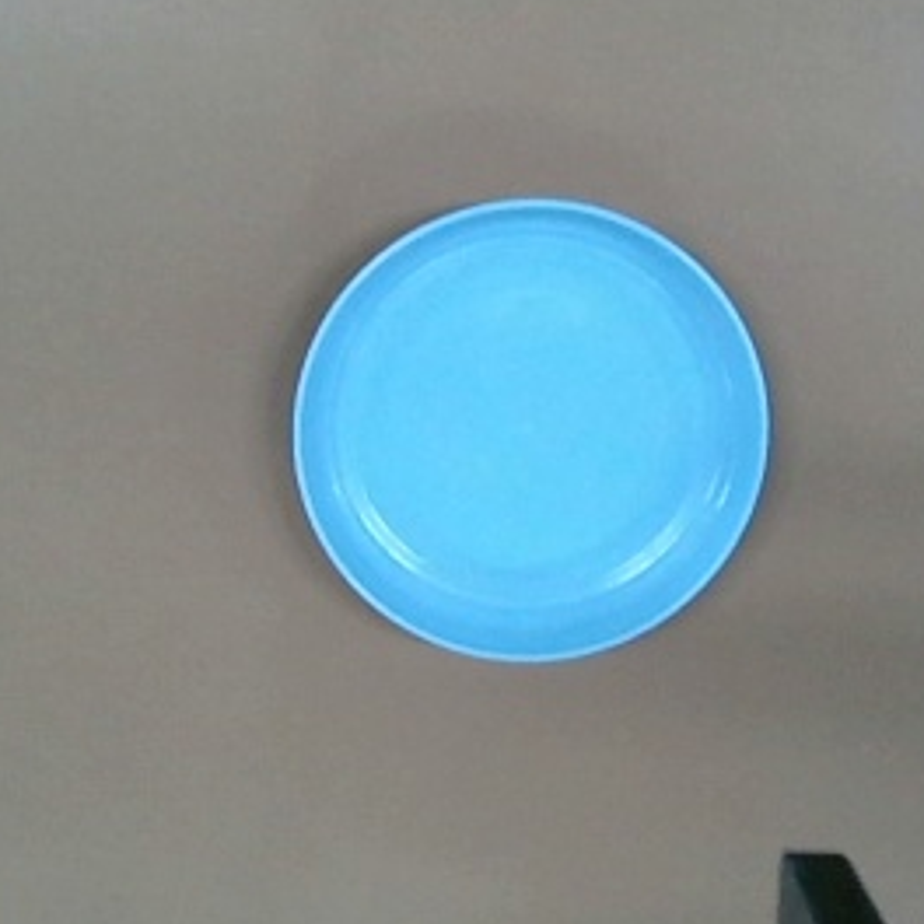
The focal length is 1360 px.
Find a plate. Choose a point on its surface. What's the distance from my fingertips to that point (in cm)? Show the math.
Where the fingertips would meet: pixel (392, 876), depth ≈ 16.4 cm
Plate: pixel (530, 411), depth ≈ 57.6 cm
Ahead = object depth - fingertip depth = 57.6 - 16.4 = 41.2 cm
Right of the fingertips ≈ 3.2 cm
Down from the fingertips ≈ -4.8 cm
Total distance = √(ahead² + right² + down²) = √(41.2² + 3.2² + (-4.8)²) = 41.6 cm
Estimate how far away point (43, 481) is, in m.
0.59
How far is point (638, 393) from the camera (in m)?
0.57
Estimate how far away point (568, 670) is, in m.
0.61
